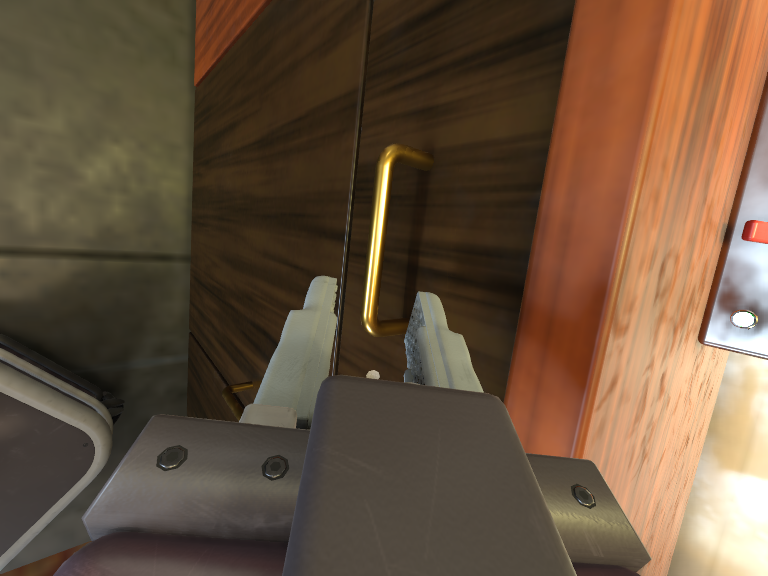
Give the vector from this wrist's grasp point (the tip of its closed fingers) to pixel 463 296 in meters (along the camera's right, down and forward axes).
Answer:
(0.056, -0.005, 0.060)

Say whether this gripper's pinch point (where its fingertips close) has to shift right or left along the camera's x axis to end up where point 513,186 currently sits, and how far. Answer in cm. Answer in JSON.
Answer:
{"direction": "right", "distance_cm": 7.8}

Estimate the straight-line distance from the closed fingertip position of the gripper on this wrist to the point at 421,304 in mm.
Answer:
26

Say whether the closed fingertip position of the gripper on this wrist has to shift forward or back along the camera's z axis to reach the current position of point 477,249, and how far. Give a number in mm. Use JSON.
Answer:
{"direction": "forward", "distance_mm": 52}

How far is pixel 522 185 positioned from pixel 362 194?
15.0 cm

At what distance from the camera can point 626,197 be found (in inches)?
5.26

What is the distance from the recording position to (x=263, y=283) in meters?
0.484

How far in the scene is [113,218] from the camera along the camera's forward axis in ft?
2.770

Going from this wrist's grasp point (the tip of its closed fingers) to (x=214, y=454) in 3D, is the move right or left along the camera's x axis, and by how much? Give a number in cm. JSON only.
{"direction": "left", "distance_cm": 2.5}

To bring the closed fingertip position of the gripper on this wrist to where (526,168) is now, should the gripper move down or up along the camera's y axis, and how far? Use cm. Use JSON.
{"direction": "up", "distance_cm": 7.5}

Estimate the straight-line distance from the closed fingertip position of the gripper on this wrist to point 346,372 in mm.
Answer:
182

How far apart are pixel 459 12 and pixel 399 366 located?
0.806 ft

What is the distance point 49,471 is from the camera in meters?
0.665

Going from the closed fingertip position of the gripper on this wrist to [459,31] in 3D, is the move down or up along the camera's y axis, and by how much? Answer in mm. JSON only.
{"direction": "up", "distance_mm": 175}

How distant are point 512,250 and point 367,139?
17.2 centimetres

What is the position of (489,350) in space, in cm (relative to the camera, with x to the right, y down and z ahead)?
(6.3, 3.8, 20.4)

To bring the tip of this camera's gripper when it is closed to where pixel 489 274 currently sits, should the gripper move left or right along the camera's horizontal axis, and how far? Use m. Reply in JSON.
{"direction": "right", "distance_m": 0.068}

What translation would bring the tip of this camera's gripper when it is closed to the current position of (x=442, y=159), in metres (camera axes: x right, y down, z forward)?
(0.045, -0.097, 0.072)

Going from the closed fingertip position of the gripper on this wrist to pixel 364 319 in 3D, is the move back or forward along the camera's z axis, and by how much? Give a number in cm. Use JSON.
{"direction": "forward", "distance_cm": 7.0}

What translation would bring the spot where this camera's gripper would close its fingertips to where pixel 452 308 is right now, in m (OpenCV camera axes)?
(0.051, 0.003, 0.067)
